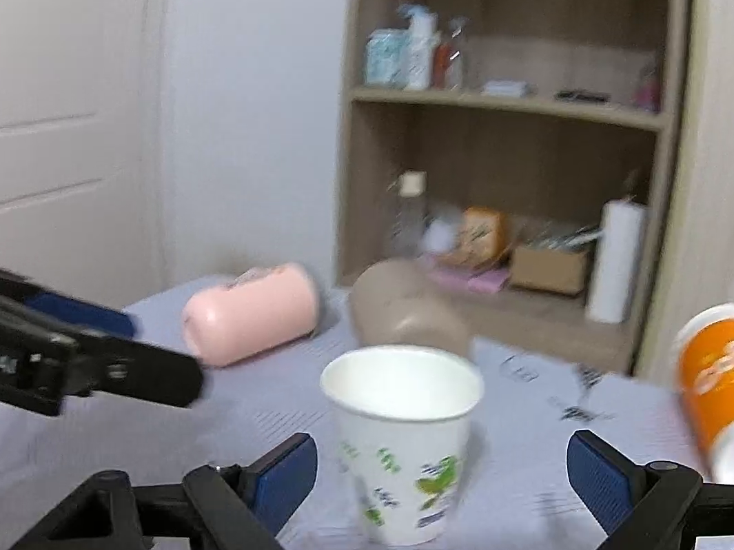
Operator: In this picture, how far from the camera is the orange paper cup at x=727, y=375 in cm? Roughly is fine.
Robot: 30
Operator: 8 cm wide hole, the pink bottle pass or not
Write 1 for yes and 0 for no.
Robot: 1
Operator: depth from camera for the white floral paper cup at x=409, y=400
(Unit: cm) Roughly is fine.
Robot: 25
